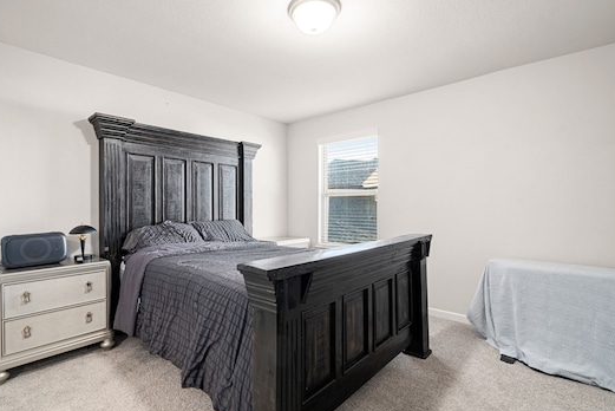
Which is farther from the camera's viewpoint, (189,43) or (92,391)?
(189,43)

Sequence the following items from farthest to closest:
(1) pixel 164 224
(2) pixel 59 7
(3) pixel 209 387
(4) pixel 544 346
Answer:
(1) pixel 164 224 → (4) pixel 544 346 → (2) pixel 59 7 → (3) pixel 209 387

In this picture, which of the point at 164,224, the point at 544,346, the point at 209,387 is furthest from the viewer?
the point at 164,224

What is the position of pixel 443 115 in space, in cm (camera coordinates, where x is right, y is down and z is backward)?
(139, -92, -338)

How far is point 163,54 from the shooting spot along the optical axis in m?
2.56

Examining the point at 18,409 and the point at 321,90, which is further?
the point at 321,90

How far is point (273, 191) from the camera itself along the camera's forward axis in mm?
4541

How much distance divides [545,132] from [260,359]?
9.93ft

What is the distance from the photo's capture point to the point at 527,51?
271 cm

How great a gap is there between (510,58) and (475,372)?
254 cm

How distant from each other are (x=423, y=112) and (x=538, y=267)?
1.87 meters

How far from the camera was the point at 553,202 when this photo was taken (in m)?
2.80

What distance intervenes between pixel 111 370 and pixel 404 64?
3.36 metres

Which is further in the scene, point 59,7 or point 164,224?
point 164,224

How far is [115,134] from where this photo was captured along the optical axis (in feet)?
8.87

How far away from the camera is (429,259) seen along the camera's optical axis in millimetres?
3455

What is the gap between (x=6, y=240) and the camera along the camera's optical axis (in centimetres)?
198

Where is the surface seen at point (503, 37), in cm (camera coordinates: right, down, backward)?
(143, -123, -248)

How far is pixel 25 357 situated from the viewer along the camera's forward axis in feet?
6.23

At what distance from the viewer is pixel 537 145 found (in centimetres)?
288

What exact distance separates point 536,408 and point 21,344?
10.6 feet

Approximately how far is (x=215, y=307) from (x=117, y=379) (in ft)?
3.37

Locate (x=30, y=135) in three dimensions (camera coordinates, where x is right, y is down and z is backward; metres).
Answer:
(-2.23, -0.56, -2.37)
